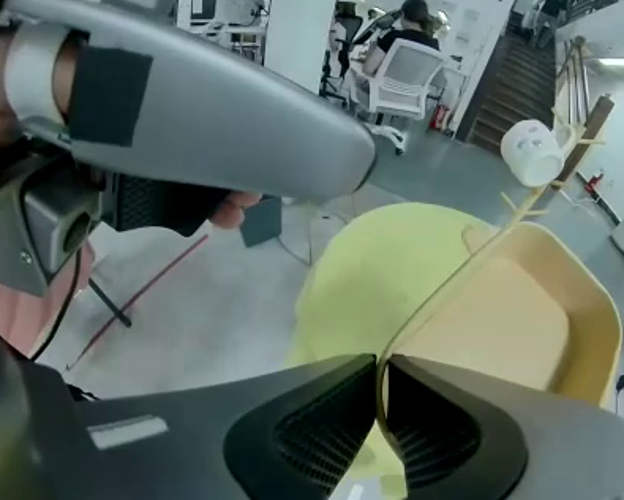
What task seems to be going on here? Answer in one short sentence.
A gripper is handling a wooden rack with a mug on it.
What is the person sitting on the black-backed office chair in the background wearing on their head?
The chair's back is white, not black; the head just looks dark.
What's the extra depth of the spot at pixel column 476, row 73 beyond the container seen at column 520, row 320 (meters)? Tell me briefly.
1.62 meters farther.
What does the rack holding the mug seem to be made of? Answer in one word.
Wood
